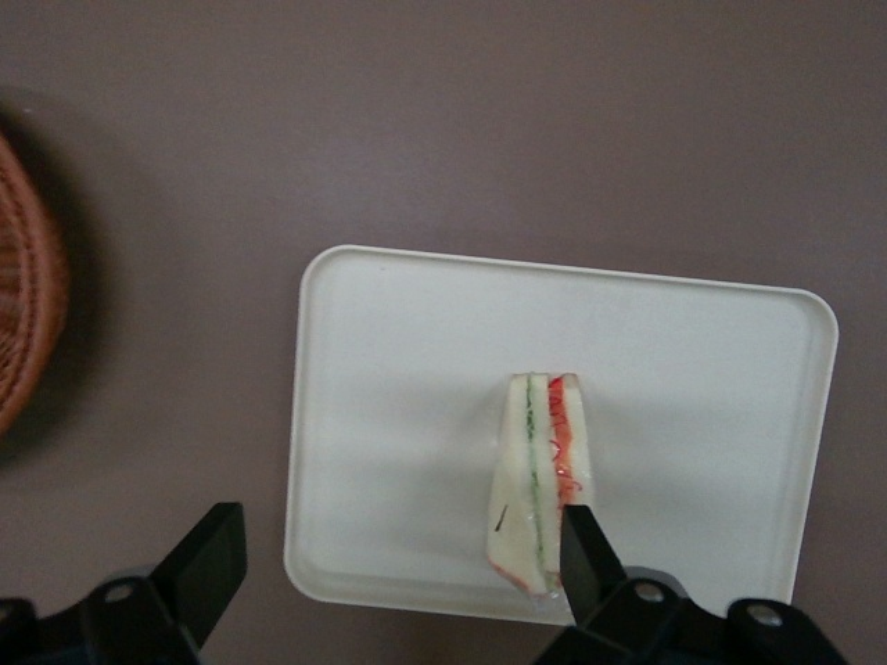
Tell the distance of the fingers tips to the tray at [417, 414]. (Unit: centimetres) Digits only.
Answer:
23.0
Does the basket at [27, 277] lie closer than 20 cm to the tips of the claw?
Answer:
No
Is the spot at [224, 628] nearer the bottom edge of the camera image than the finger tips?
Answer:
Yes
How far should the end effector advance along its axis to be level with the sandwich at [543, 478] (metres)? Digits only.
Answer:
0.178
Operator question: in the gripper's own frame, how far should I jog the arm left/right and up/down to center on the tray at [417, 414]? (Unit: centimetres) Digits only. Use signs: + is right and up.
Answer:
[-0.8, -4.1]
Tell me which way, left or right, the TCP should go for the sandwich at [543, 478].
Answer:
right
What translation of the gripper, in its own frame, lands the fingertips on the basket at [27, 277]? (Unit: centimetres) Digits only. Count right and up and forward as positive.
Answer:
[-24.7, 6.2, 18.1]
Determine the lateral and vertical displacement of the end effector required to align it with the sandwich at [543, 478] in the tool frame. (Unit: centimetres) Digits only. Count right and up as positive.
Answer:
[7.6, -6.9]
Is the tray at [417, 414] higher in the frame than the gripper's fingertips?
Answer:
Yes
